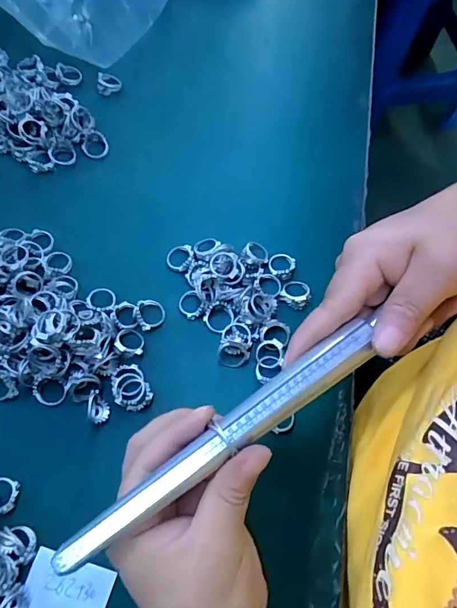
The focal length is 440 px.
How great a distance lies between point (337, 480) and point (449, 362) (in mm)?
121

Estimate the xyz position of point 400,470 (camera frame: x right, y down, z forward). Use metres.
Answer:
(0.085, 0.082, 0.216)

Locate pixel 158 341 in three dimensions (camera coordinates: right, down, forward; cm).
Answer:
(-5.3, 2.9, 33.5)

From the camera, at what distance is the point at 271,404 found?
21.5 centimetres

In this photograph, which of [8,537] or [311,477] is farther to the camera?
[311,477]

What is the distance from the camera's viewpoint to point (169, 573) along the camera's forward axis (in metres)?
0.19

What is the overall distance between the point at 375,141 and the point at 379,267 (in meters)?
1.03

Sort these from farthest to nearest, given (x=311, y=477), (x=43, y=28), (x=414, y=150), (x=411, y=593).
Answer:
(x=414, y=150) > (x=43, y=28) > (x=311, y=477) > (x=411, y=593)

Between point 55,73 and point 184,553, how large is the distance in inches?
16.95

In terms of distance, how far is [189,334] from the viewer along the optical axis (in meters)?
0.34

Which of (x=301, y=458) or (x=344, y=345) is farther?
(x=301, y=458)

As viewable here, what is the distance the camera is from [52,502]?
29.2 centimetres

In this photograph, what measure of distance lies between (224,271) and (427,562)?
0.23m

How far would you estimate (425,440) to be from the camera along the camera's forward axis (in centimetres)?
21.4

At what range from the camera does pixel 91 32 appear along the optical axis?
1.475ft

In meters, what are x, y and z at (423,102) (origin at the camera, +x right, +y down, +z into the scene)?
(0.490, -0.507, 1.090)

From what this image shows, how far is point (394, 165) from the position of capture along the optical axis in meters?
1.21

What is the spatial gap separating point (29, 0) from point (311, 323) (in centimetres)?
43.8

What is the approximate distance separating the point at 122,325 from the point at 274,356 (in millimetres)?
116

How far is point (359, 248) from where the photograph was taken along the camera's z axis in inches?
9.28

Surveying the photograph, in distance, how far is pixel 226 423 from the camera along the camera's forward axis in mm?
211

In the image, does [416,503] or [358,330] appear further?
[358,330]

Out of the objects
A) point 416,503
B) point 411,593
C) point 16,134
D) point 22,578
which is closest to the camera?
point 411,593
